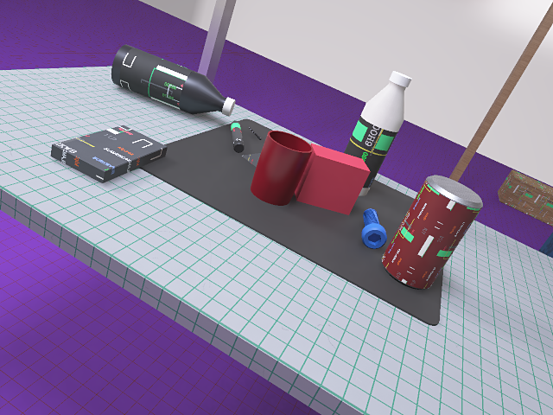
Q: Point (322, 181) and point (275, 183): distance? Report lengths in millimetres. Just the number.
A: 76
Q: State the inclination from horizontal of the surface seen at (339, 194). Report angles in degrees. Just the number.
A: 90
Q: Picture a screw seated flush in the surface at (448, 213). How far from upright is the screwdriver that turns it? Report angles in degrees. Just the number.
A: 90
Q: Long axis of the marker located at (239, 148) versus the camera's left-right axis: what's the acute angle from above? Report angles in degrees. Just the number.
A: 82
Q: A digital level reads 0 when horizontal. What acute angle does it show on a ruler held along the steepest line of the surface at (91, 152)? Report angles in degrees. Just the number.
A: 0
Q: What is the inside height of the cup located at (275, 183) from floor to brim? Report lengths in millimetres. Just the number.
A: 75
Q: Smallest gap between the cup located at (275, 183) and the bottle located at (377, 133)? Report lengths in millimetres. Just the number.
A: 125
